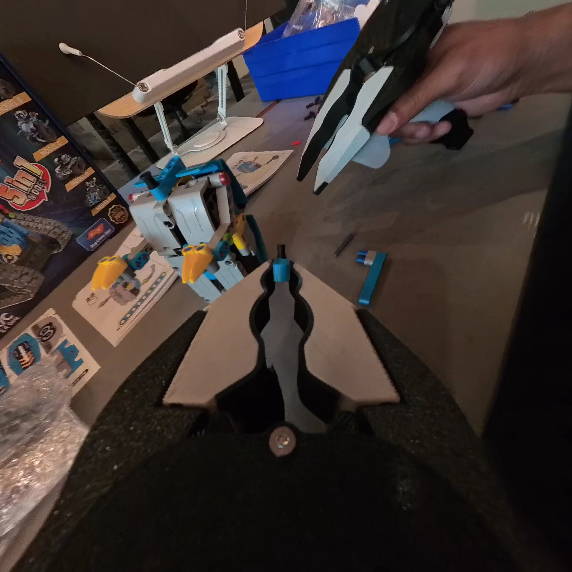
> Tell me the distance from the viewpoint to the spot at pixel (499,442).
About 117 millimeters
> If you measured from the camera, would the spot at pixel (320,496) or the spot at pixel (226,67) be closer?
The spot at pixel (320,496)
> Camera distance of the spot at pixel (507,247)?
About 187 millimeters
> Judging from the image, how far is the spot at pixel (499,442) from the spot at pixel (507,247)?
About 144 millimeters
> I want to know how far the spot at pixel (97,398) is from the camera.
About 214 millimeters
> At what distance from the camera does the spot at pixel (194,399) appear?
About 64 millimeters
